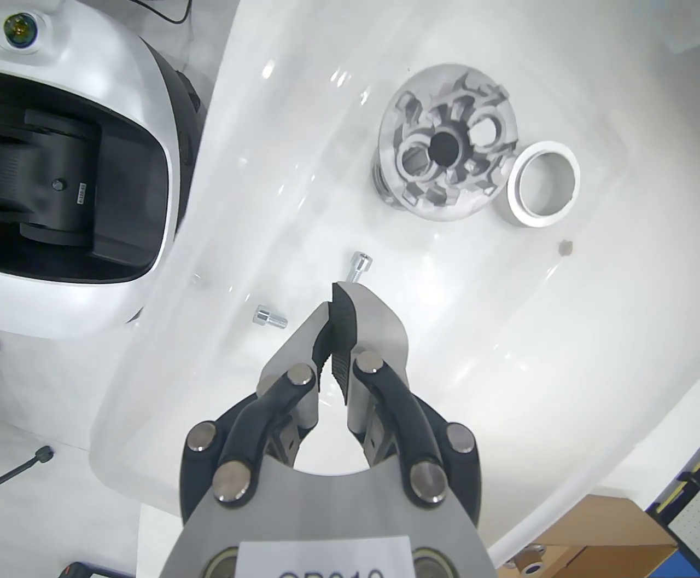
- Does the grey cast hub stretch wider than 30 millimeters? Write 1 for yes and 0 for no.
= 1
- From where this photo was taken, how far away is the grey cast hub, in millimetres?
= 99
